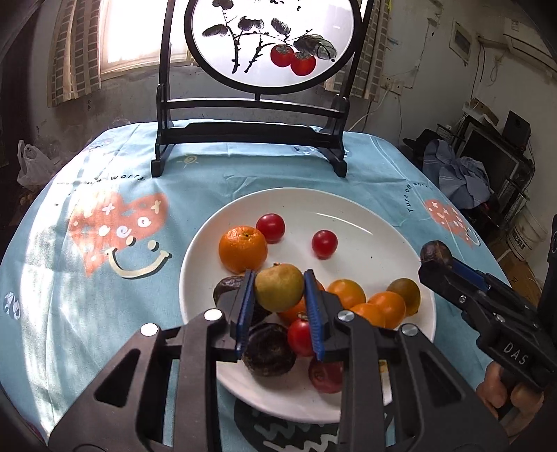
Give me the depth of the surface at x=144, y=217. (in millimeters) It's about 233 millimeters away.
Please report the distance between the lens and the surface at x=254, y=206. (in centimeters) It's about 24.7 centimeters away.
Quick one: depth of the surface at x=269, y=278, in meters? The surface at x=269, y=278 sits about 0.108 meters away.
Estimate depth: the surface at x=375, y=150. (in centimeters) It's 53.1 centimeters away.
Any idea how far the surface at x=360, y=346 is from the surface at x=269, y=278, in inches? roughly 2.4 inches
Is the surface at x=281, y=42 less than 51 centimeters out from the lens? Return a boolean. True
